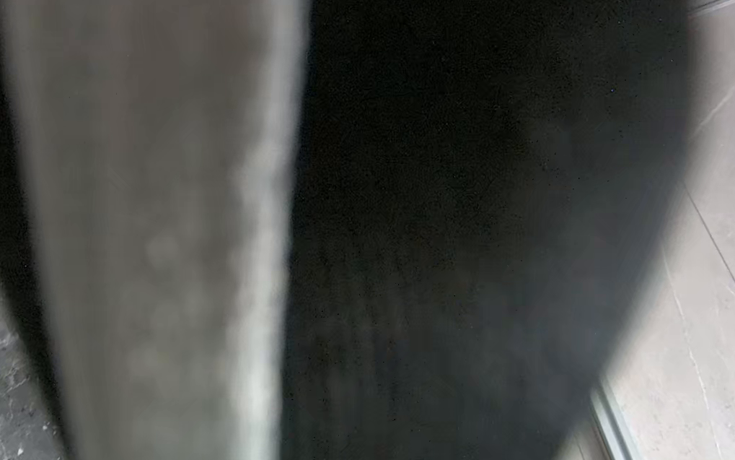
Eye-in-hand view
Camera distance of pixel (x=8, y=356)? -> 12.1 in
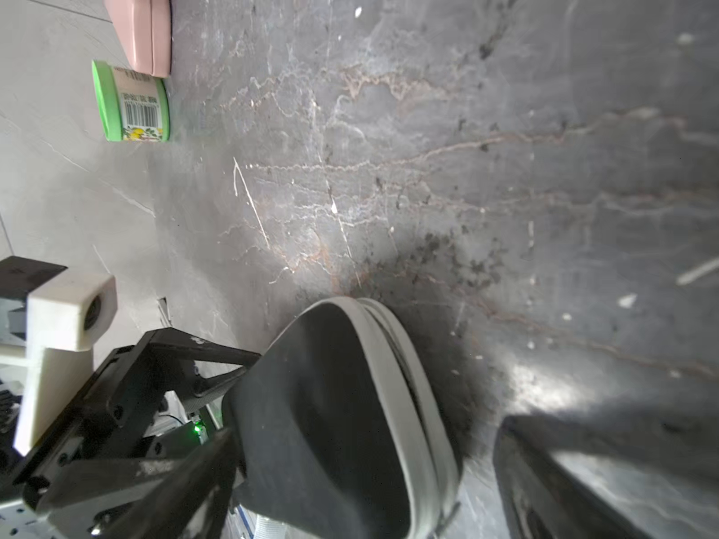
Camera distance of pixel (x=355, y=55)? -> 4.4 in
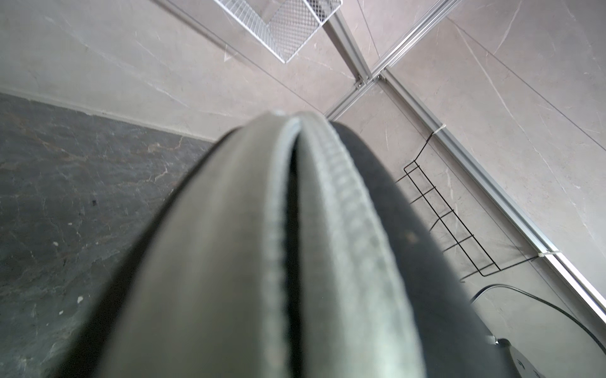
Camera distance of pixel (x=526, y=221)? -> 20.4 in
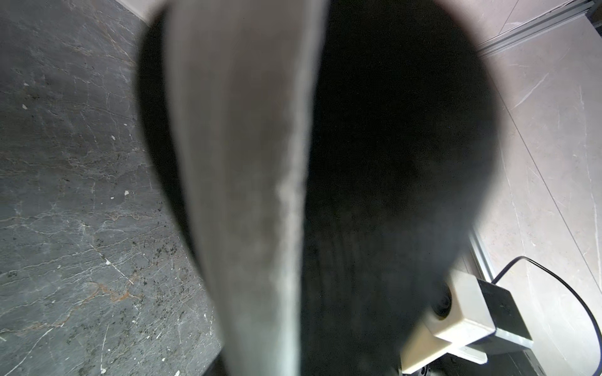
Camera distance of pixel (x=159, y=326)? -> 10.1 in
